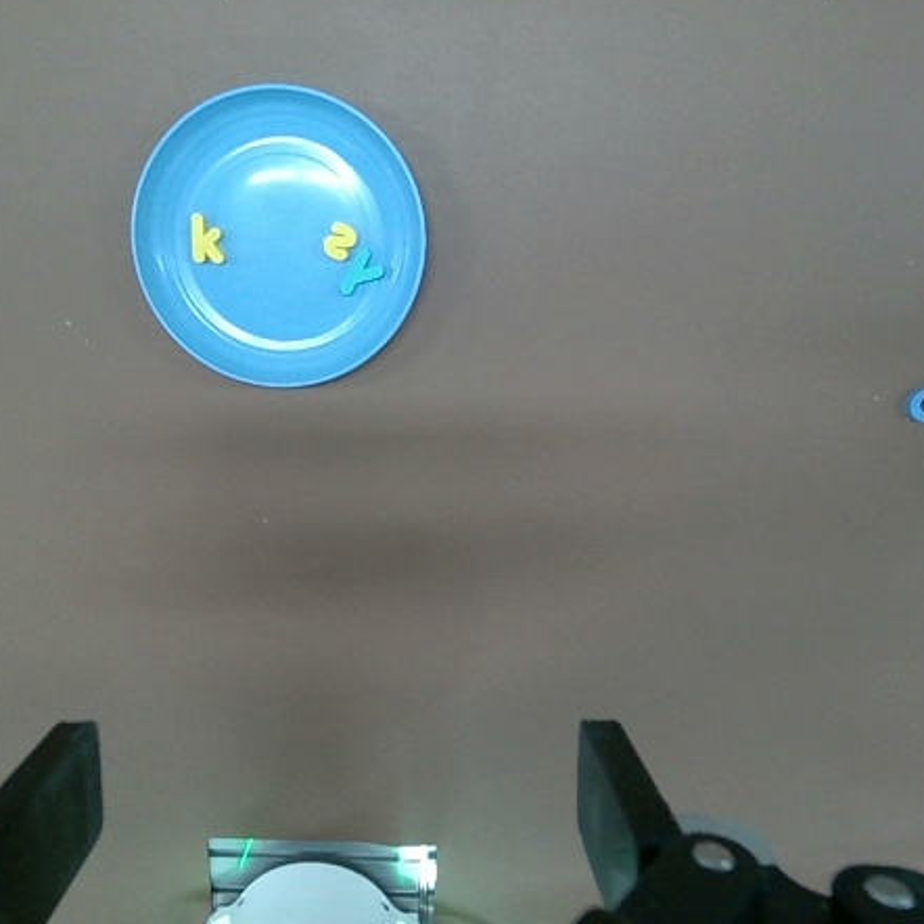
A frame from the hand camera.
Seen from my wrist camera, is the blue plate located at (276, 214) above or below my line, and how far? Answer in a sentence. The end-effector-frame vertical offset from the gripper line to the blue plate located at (276, 214) comes out to 17.6 centimetres up.
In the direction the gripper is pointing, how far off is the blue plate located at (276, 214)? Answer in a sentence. The remaining forward travel before the fingers are even with the blue plate located at (276, 214) is 40.7 centimetres.
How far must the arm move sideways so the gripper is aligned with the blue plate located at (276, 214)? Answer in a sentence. The side offset from the fingertips to the blue plate located at (276, 214) works out to 7.0 centimetres to the left.
